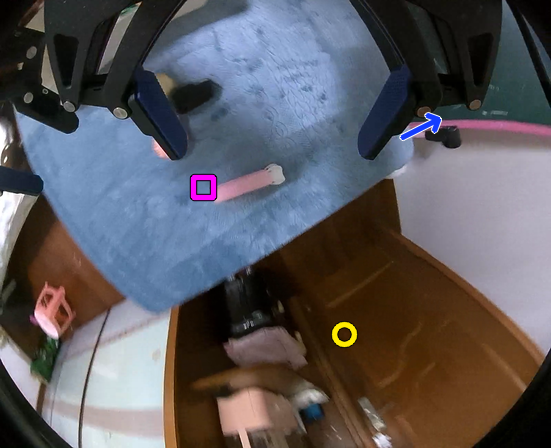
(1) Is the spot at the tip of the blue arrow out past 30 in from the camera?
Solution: no
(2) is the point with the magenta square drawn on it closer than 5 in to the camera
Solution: no
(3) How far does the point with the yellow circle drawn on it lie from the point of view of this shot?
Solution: Approximately 36.7 in.
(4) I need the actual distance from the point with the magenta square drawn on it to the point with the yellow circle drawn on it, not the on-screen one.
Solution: About 40.3 in, straight-line.
